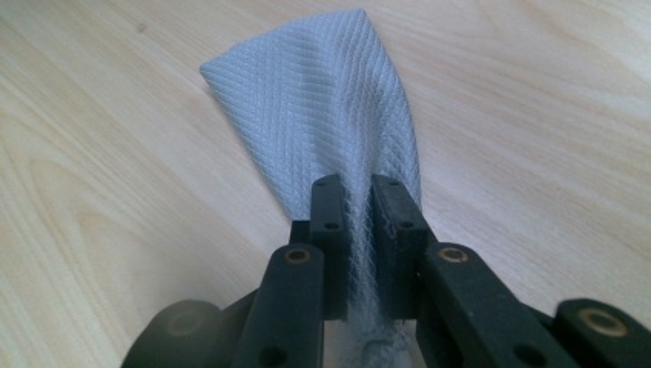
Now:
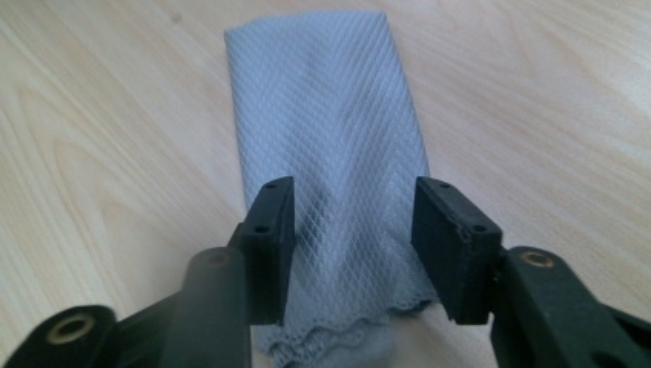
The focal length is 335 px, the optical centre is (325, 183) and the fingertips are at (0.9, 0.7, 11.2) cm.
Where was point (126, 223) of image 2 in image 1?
[103, 231]
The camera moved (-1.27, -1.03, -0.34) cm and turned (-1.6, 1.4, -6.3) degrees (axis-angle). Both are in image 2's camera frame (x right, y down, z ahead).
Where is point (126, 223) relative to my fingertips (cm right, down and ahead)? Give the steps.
Match in image 1: (103, 231)
Lens distortion: small
Corrected for the turn = (103, 231) rotated by (1.6, -1.4, 6.3) degrees = (88, 197)
Parallax in x = 88 − 126 = -38 px
Pixels from centre = 88 − 325 = -237 px
Depth = (focal length × move right − pixels from centre × move ahead) ÷ parallax = (335 × (-1.27) − (-237) × (-0.34)) ÷ (-38) = (-425.45 − 80.58) ÷ (-38) = -506.03 ÷ (-38) = 13.3 cm
Right of the camera = (x − centre x) × depth ÷ focal length = (126 − 325) × 13.3 ÷ 335 = -7.9 cm
Down from the camera = (y − centre y) × depth ÷ focal length = (223 − 183) × 13.3 ÷ 335 = 1.6 cm
From the fingertips = (right, down, depth) − fingertips = (-7.9, 1.6, 13.3) − (0.9, 0.7, 11.2) = (-8.8, 0.9, 2.1) cm
Between the fingers? no
